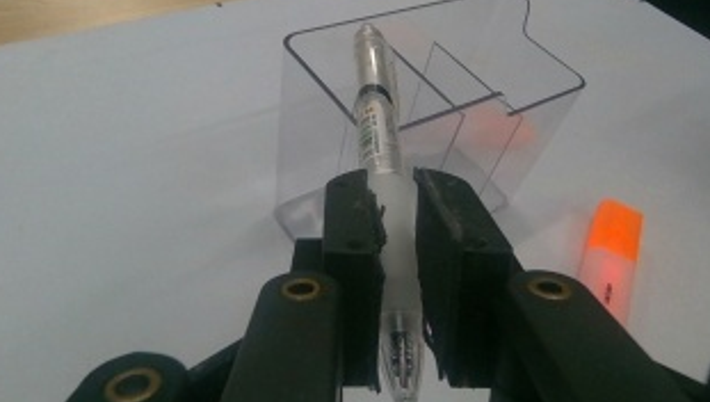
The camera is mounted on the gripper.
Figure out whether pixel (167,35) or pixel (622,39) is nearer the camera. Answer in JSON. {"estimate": "pixel (167,35)"}
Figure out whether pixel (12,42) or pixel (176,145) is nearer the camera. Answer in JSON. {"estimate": "pixel (176,145)"}
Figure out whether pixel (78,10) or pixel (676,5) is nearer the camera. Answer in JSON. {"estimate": "pixel (78,10)"}
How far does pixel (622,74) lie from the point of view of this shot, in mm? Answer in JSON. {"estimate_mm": 408}
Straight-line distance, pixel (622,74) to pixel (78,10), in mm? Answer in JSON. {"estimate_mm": 436}
